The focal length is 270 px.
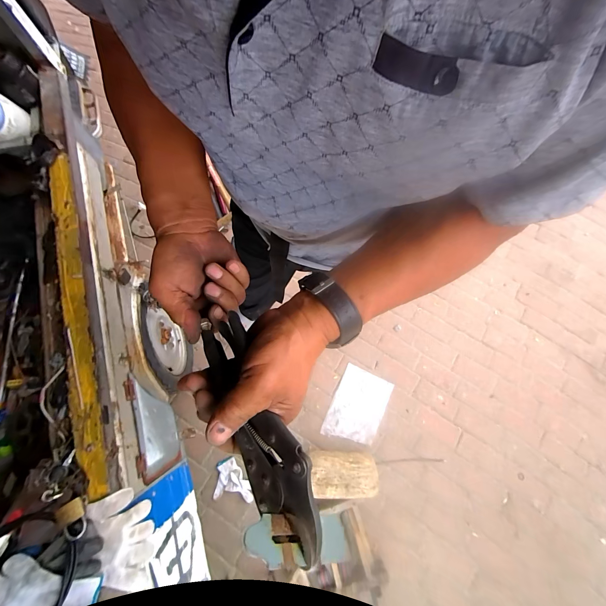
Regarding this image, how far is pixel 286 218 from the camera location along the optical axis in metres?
0.271

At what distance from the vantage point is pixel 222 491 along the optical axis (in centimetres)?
103.8

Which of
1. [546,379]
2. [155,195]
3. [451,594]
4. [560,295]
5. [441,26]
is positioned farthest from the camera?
[560,295]

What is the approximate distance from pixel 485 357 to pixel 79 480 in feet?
4.878

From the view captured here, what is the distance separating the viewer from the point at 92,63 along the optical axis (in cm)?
149.2

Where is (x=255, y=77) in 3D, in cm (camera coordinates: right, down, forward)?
(-2.8, -13.3, 15.8)

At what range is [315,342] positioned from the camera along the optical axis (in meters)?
0.224

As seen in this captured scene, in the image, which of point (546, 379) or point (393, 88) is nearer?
point (393, 88)

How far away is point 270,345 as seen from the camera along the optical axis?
8.38 inches

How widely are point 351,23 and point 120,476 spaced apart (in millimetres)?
734

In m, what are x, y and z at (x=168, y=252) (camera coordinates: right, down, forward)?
(-0.130, -0.048, 0.259)

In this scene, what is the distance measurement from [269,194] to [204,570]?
38.27 inches

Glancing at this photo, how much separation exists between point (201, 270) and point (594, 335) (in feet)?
6.068

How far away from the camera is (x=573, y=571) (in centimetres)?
98.1

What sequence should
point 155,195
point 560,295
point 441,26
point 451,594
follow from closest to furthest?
point 441,26, point 155,195, point 451,594, point 560,295

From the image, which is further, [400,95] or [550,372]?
[550,372]

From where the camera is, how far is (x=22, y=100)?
2.452ft

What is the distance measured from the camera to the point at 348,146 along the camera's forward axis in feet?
0.555

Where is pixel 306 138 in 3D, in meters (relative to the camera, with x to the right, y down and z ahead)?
(0.002, -0.110, 0.180)

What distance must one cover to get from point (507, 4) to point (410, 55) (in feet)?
0.117

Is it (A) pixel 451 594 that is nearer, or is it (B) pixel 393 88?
(B) pixel 393 88

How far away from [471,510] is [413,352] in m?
0.630

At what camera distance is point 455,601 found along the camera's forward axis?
3.026 feet
